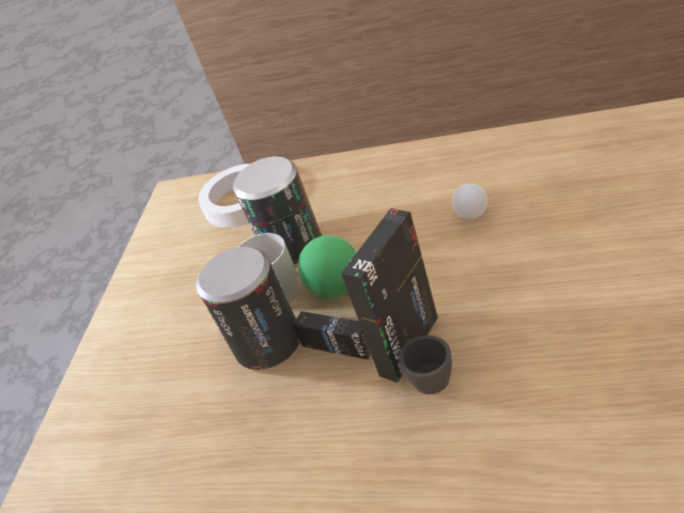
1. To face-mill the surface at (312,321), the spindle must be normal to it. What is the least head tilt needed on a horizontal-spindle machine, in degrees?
90 degrees
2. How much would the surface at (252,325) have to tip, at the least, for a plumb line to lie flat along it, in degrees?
0 degrees
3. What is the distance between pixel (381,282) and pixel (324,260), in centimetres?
14cm
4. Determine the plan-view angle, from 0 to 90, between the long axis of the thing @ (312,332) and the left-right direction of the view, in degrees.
25 degrees
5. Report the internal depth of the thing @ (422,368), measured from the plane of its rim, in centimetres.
3cm
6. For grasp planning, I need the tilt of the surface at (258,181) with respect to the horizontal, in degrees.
0 degrees
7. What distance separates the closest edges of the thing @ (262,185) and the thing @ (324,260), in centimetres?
3cm
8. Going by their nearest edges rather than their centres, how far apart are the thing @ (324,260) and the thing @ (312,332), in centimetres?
3cm
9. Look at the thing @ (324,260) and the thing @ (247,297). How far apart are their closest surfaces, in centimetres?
3cm
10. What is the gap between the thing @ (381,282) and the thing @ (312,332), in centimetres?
2cm
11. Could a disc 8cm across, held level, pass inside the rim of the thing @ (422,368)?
No
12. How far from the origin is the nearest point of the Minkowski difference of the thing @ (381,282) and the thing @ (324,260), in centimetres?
7cm
